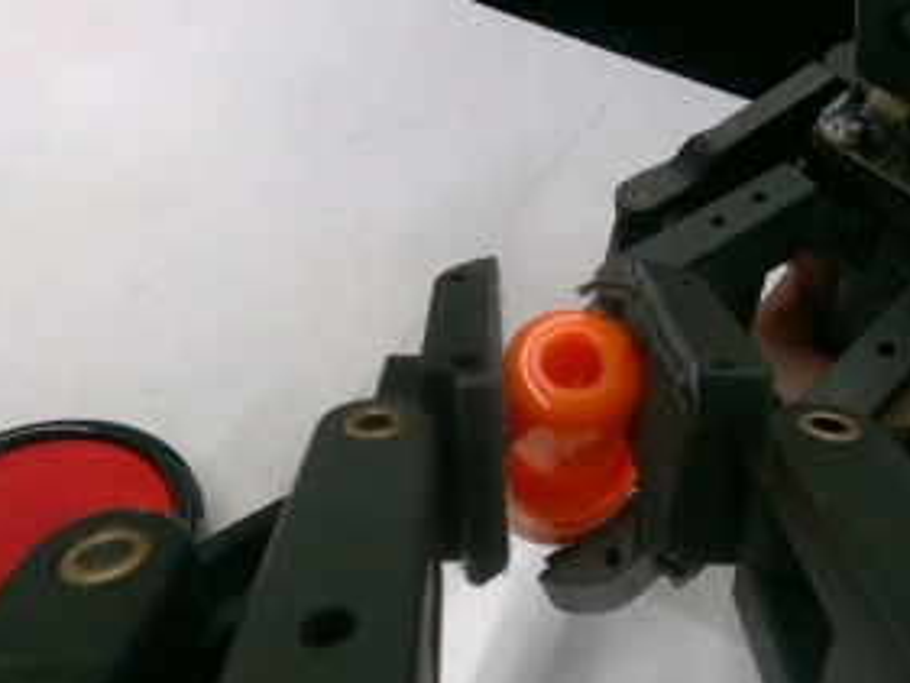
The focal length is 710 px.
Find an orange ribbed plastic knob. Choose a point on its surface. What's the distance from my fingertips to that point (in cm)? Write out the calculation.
Where the fingertips would meet: at (546, 358), depth ≈ 10.8 cm
Orange ribbed plastic knob: at (574, 380), depth ≈ 10.2 cm
Forward = object depth − fingertip depth = 10.2 − 10.8 = -0.6 cm
Right of the fingertips ≈ 0.4 cm
Down from the fingertips ≈ 0.3 cm
Total distance = √(forward² + right² + down²) = √((-0.6)² + 0.4² + 0.3²) = 0.8 cm
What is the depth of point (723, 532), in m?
0.086
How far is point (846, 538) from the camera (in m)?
0.057
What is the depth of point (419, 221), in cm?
28.8
